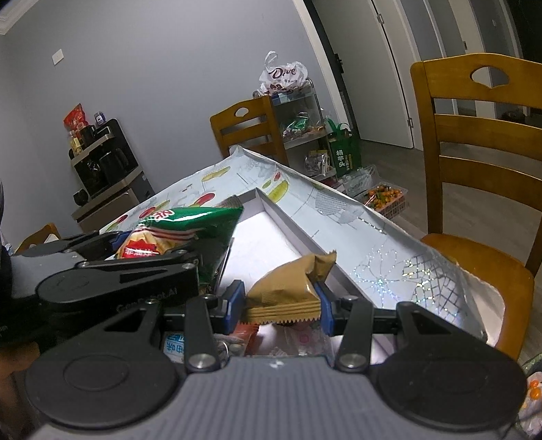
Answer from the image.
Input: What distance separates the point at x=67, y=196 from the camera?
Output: ~1352 millimetres
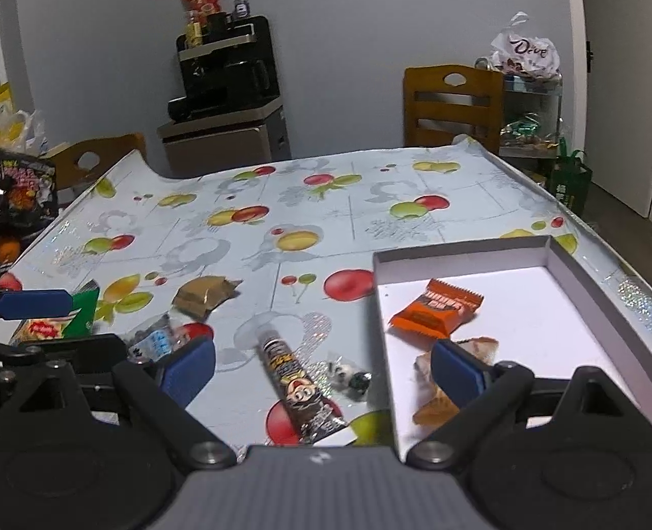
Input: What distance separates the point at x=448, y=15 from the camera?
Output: ~1211 millimetres
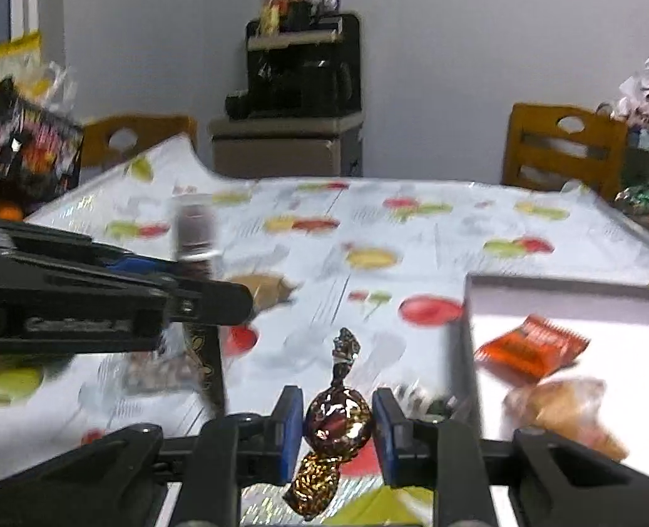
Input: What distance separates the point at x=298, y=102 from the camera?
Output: ~1490 millimetres
